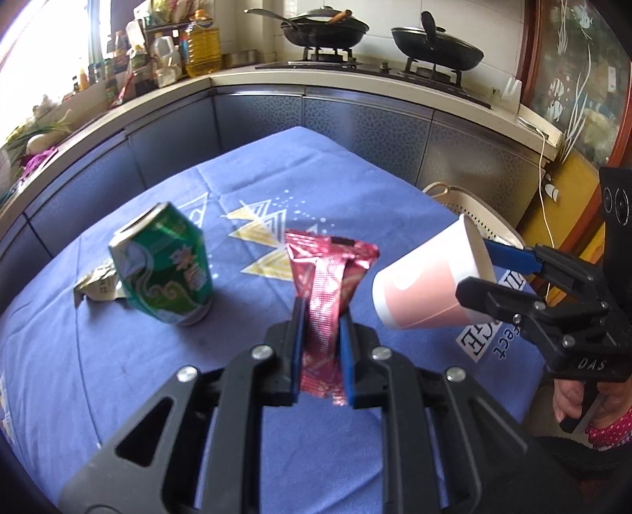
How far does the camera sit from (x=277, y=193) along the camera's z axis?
31.9cm

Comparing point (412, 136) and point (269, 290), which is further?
point (412, 136)

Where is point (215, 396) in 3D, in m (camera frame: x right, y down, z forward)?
(-0.033, 0.047, 0.063)

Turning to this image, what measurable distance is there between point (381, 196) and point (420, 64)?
74.9 centimetres

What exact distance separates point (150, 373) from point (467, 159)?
75.9cm

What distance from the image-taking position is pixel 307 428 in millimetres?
153

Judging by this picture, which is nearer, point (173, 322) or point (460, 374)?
point (460, 374)

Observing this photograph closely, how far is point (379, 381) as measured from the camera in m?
0.068

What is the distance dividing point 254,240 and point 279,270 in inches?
1.79

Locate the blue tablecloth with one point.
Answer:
(125, 369)

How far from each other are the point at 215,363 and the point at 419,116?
25.99 inches

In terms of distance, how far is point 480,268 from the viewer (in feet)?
0.388

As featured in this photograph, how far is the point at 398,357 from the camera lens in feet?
0.243

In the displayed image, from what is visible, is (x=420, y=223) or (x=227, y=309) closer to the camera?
(x=227, y=309)

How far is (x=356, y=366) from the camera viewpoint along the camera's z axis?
73 millimetres

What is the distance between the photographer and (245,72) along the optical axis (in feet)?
1.962

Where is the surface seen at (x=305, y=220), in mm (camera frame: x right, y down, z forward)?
(-16, -34, 272)

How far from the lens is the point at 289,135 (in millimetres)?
431
